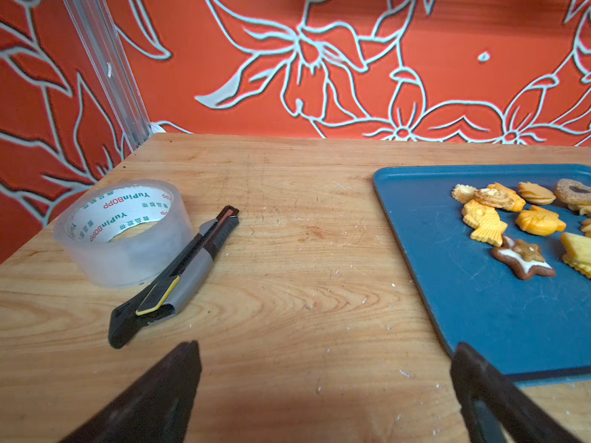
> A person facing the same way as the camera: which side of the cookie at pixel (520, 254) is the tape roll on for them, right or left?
left
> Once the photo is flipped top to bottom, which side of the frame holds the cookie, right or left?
right
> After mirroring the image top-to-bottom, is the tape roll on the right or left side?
left
